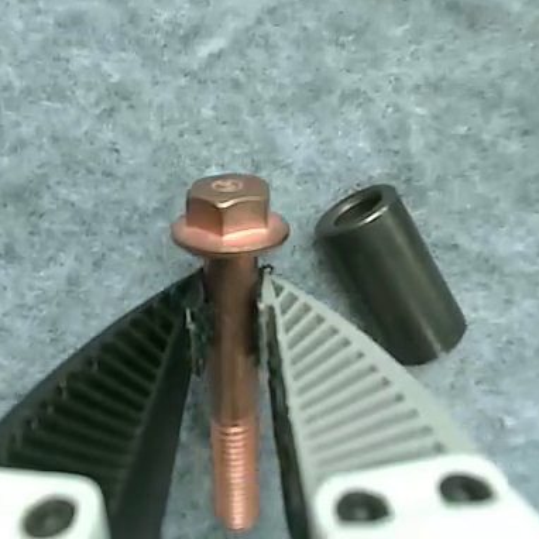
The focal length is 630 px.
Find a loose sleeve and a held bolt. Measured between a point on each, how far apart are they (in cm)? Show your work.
Loose sleeve: pixel (394, 271), depth ≈ 12.4 cm
Held bolt: pixel (232, 230), depth ≈ 11.2 cm
Gap across the image ≈ 3.3 cm
Depth gap = 12.4 - 11.2 = 1.2 cm
Distance = √(gap across the image² + depth gap²) = √(3.3² + 1.2²) = 3.5 cm
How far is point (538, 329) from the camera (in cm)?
14.6
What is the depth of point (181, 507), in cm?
14.7
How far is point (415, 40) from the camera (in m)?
0.131
